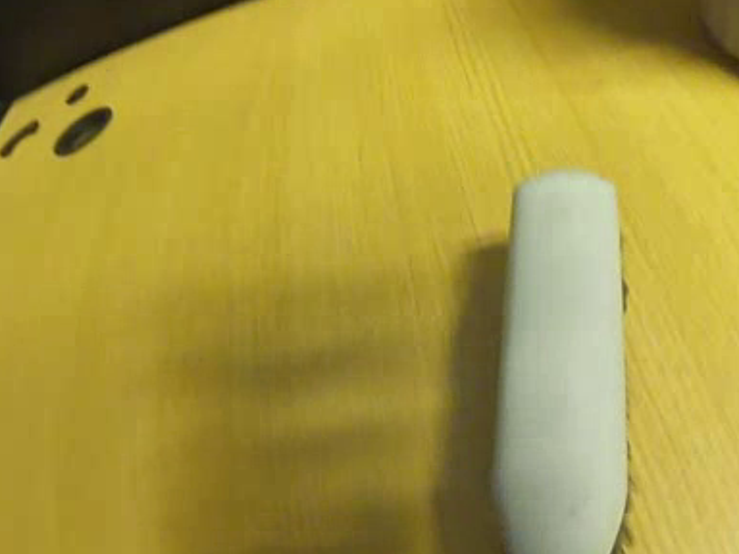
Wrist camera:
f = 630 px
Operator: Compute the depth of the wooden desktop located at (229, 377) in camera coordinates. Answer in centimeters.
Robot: 24.8
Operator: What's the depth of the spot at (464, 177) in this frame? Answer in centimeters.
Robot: 27.3
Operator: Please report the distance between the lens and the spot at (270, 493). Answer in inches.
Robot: 8.3
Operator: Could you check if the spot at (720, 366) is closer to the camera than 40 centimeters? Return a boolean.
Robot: True
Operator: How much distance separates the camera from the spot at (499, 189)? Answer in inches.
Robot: 10.4
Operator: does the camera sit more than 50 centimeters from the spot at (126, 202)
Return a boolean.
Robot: False
